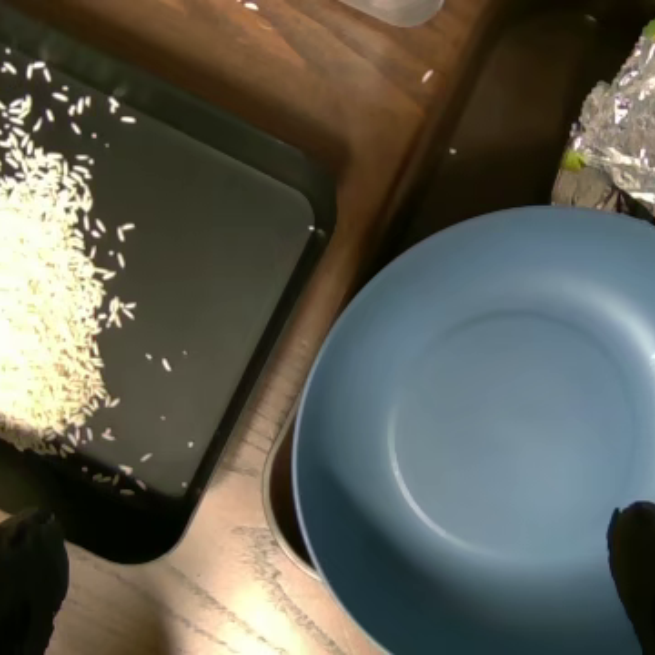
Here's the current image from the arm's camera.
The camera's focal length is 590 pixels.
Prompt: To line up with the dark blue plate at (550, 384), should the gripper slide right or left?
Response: Right

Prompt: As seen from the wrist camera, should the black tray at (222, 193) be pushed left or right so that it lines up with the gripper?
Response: Right

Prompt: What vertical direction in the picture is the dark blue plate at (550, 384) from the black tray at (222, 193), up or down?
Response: Down

